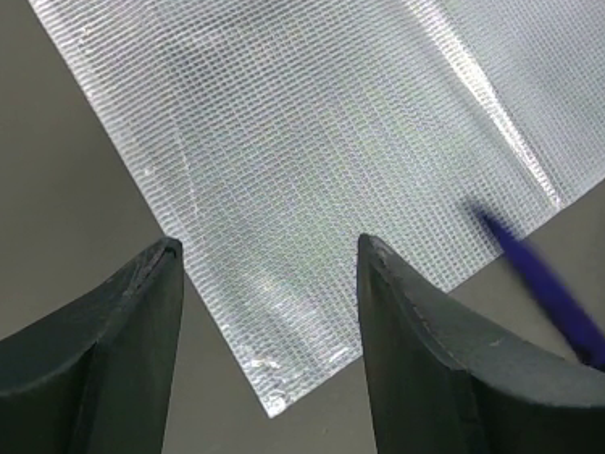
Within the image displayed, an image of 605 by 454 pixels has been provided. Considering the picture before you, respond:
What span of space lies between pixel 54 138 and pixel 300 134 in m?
0.112

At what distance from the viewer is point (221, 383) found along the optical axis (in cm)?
28.1

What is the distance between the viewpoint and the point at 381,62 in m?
0.312

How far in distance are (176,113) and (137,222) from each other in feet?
0.171

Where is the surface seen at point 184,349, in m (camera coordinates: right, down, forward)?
(-0.052, 0.053, 0.277)

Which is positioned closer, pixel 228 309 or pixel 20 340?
pixel 20 340

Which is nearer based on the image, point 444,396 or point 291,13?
point 444,396

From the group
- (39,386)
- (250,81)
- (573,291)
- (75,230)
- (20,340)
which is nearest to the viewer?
(39,386)

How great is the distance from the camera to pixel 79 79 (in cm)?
27.1

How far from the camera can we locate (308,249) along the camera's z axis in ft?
0.970

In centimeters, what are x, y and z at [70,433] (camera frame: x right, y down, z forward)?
(-2.6, 2.3, 7.0)

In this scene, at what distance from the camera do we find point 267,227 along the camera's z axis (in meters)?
0.291

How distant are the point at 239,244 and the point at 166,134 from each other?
60 millimetres

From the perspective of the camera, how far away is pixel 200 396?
27.8 centimetres

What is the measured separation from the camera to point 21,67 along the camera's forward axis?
0.265 m

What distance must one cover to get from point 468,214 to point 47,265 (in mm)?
200

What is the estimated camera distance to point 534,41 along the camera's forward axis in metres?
0.339

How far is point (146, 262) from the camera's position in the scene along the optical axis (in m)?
0.126

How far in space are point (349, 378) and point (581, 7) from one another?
0.239m

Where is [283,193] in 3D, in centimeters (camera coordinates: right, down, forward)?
(-0.9, -1.6, 29.4)

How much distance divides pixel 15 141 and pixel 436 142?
0.652 feet

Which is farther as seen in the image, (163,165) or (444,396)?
(163,165)

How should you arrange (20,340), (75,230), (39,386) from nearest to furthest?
(39,386) < (20,340) < (75,230)
